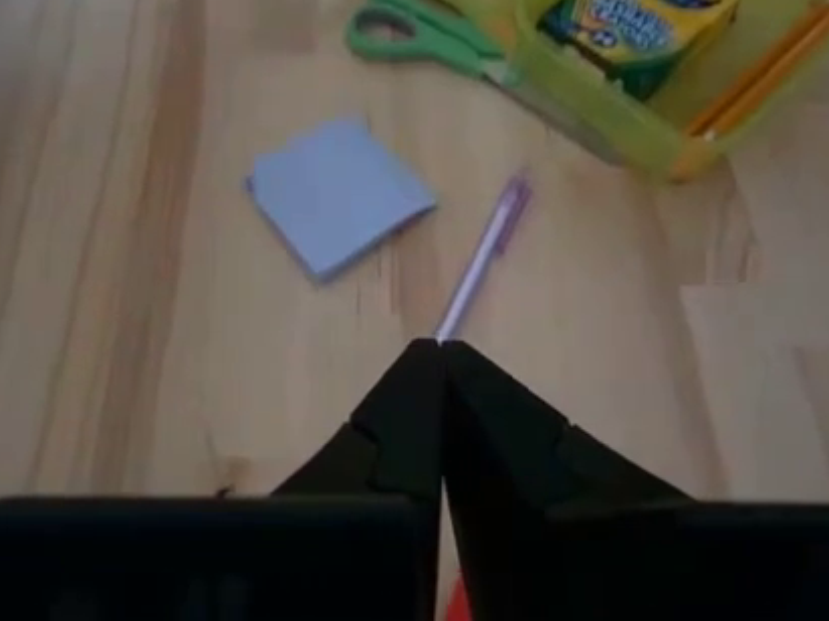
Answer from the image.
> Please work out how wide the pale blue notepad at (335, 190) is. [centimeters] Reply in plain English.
Somewhere near 7.5 cm.
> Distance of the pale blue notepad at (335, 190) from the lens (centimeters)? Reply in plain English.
Maybe 33.9 cm.
